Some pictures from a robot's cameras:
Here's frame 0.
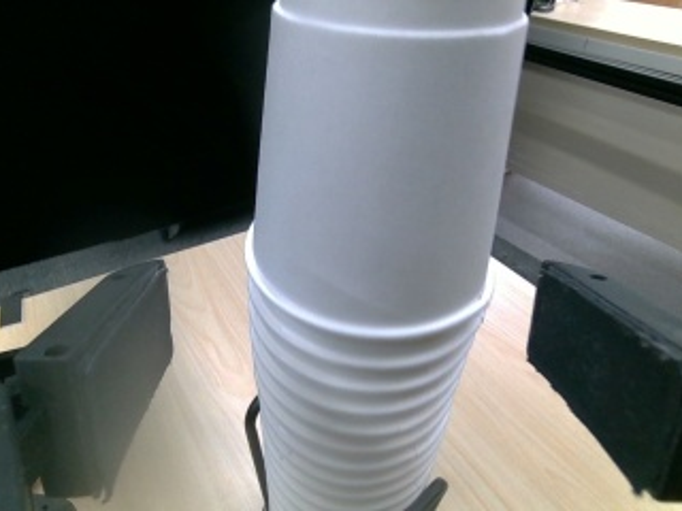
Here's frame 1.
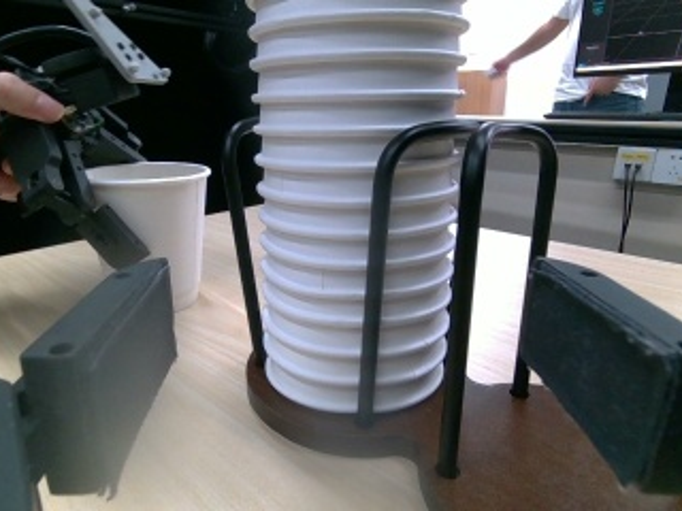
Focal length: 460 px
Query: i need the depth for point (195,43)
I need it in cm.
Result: ~134.0 centimetres
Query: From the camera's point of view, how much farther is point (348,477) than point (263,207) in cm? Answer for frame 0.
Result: ~4.5 centimetres
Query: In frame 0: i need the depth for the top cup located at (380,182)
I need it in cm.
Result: ~11.5 centimetres
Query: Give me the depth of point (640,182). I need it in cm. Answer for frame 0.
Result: ~136.5 centimetres
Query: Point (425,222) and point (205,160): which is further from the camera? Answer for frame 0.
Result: point (205,160)
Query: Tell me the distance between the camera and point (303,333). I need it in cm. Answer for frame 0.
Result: ~14.1 centimetres
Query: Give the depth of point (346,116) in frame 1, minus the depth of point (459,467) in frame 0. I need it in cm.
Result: -21.0 centimetres
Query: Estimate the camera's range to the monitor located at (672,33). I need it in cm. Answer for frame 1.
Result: ~145.6 centimetres
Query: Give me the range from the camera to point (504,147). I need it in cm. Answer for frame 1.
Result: ~148.8 centimetres
